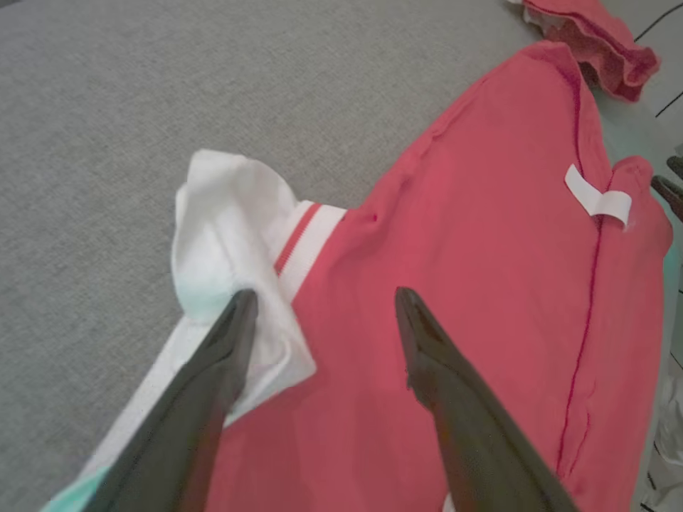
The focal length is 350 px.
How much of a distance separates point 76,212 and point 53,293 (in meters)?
0.034

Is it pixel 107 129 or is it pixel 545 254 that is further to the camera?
pixel 545 254

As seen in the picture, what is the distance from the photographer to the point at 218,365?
0.075 metres

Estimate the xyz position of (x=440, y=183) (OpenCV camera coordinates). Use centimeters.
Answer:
(5.7, -4.2, 20.4)

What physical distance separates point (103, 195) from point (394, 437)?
0.155 meters

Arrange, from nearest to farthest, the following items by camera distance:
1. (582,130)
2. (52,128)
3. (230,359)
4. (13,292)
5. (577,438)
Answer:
(230,359), (13,292), (52,128), (577,438), (582,130)

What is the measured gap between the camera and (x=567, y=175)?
0.258m

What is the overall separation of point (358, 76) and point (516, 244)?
5.73 inches

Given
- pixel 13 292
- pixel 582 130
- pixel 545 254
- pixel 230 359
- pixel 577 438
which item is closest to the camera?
pixel 230 359

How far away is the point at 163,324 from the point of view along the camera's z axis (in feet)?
0.420

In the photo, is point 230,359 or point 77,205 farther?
point 77,205

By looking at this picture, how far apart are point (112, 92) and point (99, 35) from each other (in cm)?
4.1

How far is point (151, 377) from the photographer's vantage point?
0.118m

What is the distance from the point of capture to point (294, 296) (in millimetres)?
140

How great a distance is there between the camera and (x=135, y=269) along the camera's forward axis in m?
0.131

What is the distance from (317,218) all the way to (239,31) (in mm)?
135

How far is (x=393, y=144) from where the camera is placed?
21.9 centimetres

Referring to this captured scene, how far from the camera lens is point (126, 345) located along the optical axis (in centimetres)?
12.0

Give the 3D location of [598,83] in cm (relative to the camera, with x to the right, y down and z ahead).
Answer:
(24.6, -16.5, 34.1)

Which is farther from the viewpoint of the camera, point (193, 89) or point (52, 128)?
point (193, 89)

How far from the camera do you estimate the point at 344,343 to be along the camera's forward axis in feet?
0.469

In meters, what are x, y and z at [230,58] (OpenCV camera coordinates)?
(-0.062, -0.111, 0.194)
